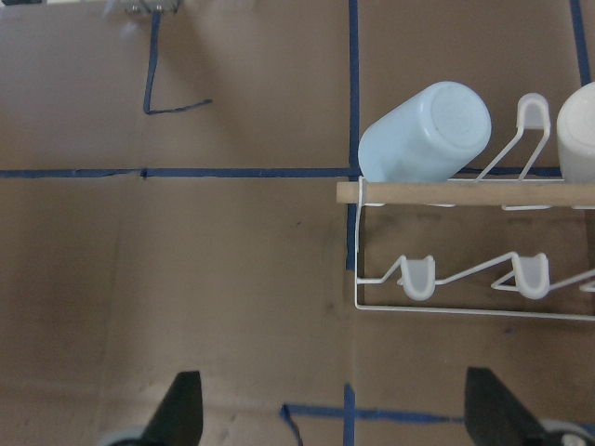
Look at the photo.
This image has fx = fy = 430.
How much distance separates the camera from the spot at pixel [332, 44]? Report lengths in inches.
19.3 in

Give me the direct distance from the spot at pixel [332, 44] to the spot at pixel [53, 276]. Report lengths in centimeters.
40.3 cm

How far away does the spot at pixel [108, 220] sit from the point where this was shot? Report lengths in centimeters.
47.8 cm

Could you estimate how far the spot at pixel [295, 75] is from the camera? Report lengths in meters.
0.487 m

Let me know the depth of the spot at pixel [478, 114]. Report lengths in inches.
11.5 in

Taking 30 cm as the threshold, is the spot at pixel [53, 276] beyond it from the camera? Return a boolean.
True

